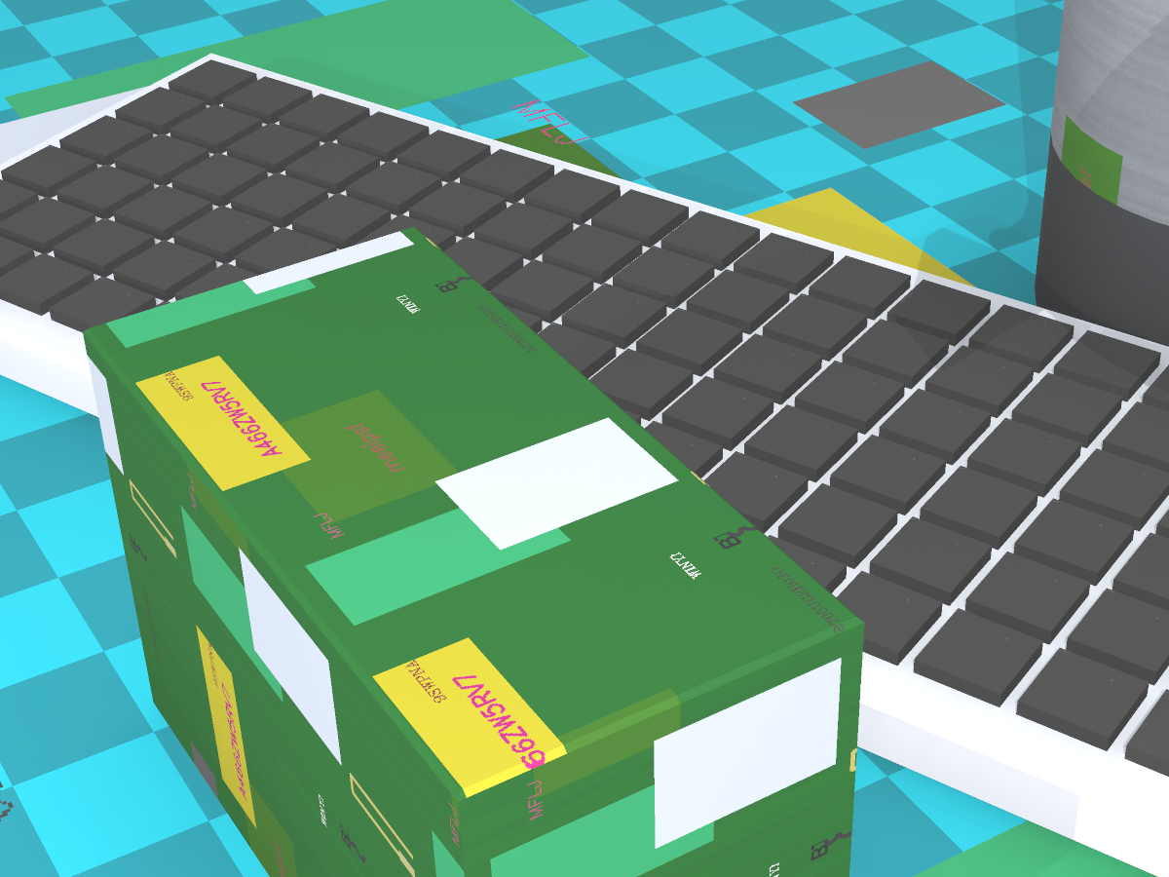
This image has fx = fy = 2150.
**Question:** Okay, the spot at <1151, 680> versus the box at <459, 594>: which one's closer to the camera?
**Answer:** The box at <459, 594>.

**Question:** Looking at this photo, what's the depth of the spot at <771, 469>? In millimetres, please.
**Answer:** 408 mm.

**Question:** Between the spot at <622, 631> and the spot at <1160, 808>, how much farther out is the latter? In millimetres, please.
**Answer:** 62 mm.

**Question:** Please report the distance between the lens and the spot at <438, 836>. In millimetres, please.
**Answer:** 262 mm.

